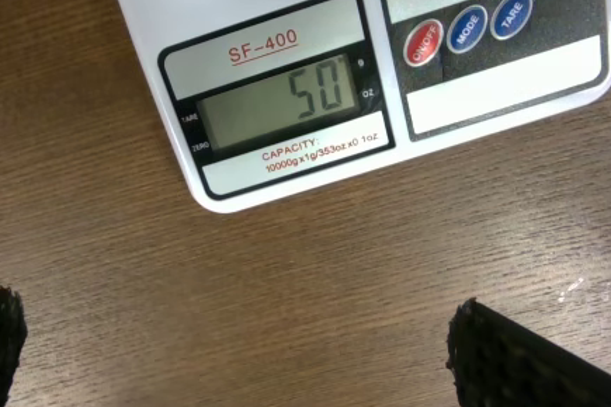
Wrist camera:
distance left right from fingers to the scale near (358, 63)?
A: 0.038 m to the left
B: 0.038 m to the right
B
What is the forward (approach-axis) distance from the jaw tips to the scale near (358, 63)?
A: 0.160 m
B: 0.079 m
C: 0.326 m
B
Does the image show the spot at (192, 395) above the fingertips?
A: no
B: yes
A
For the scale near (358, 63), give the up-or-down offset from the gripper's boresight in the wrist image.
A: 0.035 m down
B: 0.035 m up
B
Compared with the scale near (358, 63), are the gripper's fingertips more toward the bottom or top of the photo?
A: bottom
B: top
A
